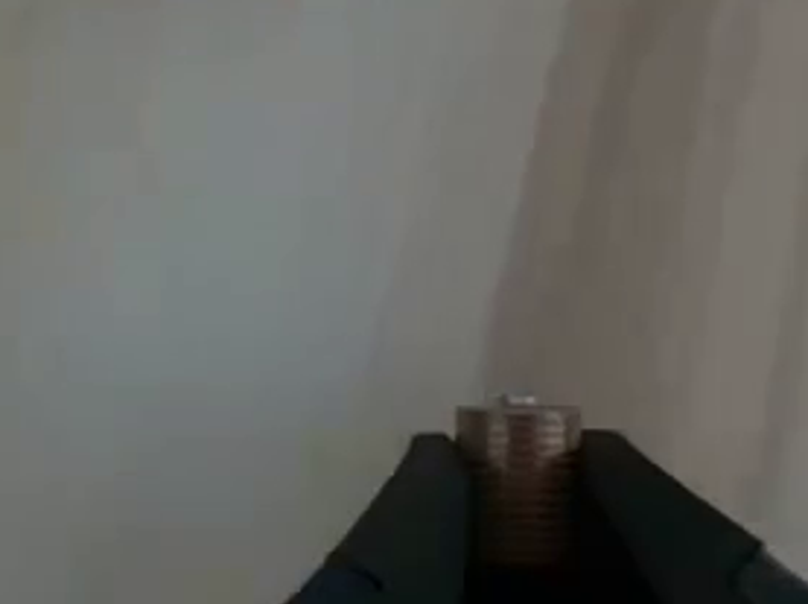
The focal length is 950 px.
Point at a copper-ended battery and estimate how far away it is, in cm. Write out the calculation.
Location: (520, 436)
Edges: (517, 398), (517, 567)
Size in pixels = 567 − 398 = 169 px
Actual size ≈ 1.6 cm
Distance = focal length × actual size / size in pixels = 950 × 1.6 / 169 = 9.0 cm
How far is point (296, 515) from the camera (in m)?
0.15
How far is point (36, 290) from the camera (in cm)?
15.4
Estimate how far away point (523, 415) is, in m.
0.10
